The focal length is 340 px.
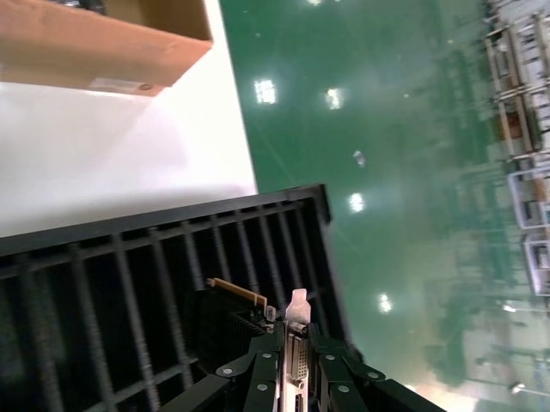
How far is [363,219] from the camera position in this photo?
2299 mm

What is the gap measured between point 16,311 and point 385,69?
10.185 ft

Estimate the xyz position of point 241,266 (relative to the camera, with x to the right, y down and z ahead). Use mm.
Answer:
(-45, 75, 432)

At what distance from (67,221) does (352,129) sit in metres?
2.19

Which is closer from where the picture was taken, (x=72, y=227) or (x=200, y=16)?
(x=72, y=227)

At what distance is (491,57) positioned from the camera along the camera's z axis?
516.9cm

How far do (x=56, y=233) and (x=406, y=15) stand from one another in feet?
12.78

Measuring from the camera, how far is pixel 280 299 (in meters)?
0.46

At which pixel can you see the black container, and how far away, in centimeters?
[130,257], 35.3 centimeters

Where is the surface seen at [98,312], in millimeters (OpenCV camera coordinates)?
(-174, 102, 326)

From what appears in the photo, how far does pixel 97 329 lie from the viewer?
0.991 feet

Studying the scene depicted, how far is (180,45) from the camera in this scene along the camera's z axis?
38.2 centimetres

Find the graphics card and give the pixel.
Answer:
(237,314)

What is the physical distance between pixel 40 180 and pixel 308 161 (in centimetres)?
167.0

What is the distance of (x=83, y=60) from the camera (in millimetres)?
372

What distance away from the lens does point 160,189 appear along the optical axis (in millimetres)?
499

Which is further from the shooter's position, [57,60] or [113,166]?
[113,166]

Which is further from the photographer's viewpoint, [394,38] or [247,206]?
[394,38]

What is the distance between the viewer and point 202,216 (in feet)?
1.31
